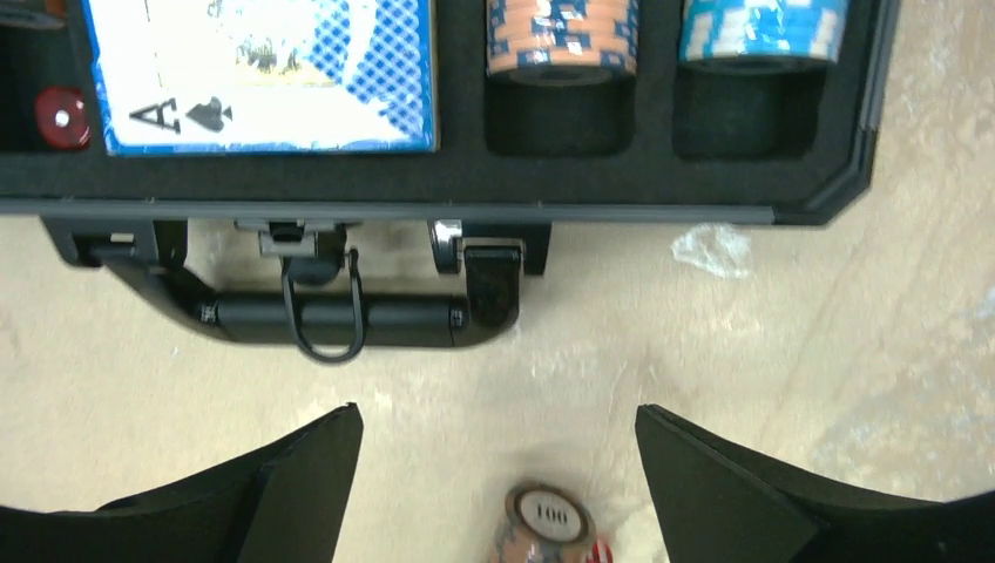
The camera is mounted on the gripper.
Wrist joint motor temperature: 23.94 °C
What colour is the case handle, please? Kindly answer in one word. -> Black
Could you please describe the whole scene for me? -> A black case with a handle sits on a pale, mottled surface, holding a pack of playing cards, stacks of orange and blue poker chips, and a red die. Near the bottom of the view, between two dark gripper fingers, there are more chips, with the top one marked 100.
How far do the arm's fingertips sit from the blue deck at x=264, y=70 in centimetres? Leave out the unit. -> 11.1
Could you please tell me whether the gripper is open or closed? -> It is open.
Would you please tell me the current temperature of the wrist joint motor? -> The wrist joint motor temperature is 23.94 °C.
How far must the jaws travel forward to reach the level of the case handle at x=334, y=314 in centimetres? Leave out the unit. -> 5.0
